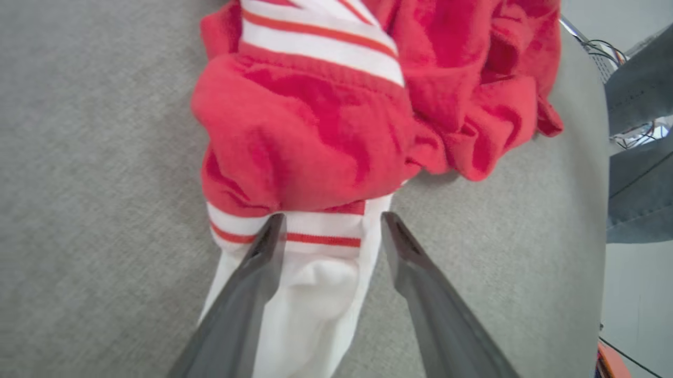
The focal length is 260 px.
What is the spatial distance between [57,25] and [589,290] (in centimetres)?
39.0

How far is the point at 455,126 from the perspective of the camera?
0.143 metres

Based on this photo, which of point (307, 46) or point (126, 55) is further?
point (126, 55)

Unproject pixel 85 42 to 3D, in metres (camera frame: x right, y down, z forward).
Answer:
(-0.134, -0.075, 0.132)

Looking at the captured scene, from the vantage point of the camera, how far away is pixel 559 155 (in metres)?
0.215

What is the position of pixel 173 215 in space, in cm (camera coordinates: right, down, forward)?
(-7.0, 1.5, 11.2)

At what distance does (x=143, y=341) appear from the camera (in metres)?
0.095

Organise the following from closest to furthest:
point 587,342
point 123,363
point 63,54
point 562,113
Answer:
point 123,363
point 63,54
point 587,342
point 562,113

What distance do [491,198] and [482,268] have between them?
0.047 m

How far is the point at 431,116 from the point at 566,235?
0.151 m

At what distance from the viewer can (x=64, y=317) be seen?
91mm

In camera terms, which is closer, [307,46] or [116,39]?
[307,46]

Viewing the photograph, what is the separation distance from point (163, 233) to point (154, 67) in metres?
0.091

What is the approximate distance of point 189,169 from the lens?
0.396ft

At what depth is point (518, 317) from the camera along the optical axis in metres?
0.150

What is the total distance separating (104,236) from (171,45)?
0.352 ft

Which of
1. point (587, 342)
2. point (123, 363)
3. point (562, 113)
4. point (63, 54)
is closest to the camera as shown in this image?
point (123, 363)

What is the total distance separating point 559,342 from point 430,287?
170 mm

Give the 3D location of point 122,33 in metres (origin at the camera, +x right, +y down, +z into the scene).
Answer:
(-0.119, -0.083, 0.139)

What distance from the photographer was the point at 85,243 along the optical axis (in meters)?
0.100

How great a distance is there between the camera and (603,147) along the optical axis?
25.5cm

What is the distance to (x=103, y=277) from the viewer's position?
98 mm

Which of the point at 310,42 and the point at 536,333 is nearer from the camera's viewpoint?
the point at 310,42
